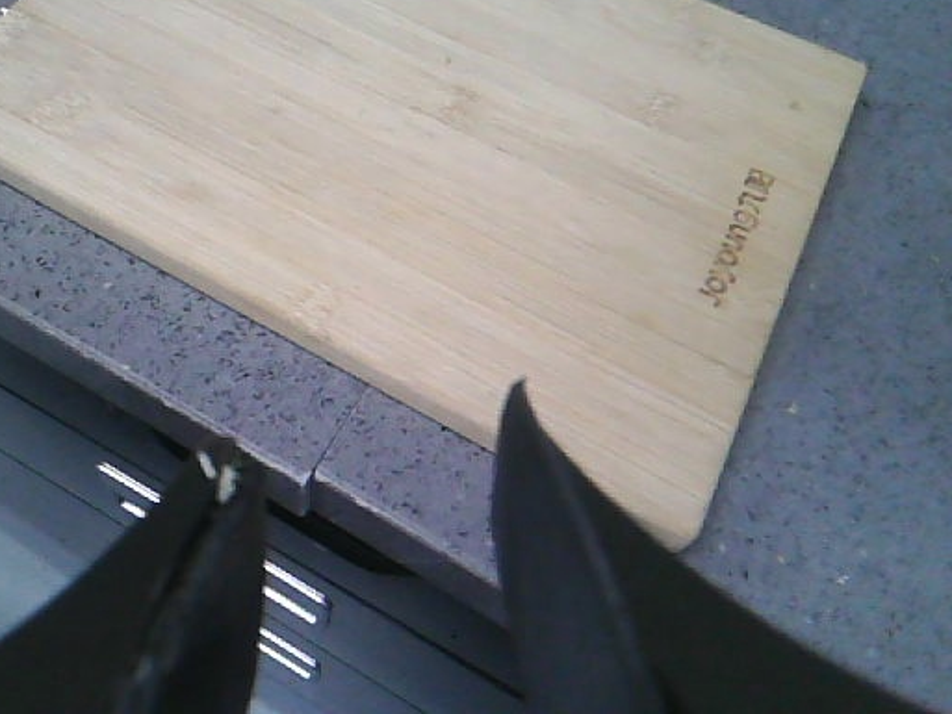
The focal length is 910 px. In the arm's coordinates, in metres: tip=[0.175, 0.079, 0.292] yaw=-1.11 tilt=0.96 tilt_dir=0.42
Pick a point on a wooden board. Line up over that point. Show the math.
Wooden board: at (418, 140)
Going straight down, the gripper lands at: (347, 708)
Offset right in the picture ~ 0.028 m
Offset up in the picture ~ 0.204 m
Picture right, in the arm's axes = (cos(yaw), sin(yaw)) = (cos(-1.11), sin(-1.11)) = (0.445, -0.896)
Picture up, in the arm's axes = (-sin(yaw), cos(yaw)) = (0.896, 0.445)
Move = offset right * picture right + offset up * picture up = 0.028 * (0.445, -0.896) + 0.204 * (0.896, 0.445) = (0.195, 0.066) m
Target = tip + move = (0.175, 0.079) + (0.195, 0.066) = (0.370, 0.145) m
Length of the move = sqrt(0.195**2 + 0.066**2) = 0.206 m
Lined up to begin with (within 0.02 m)? 0.206 >= 0.02, so no
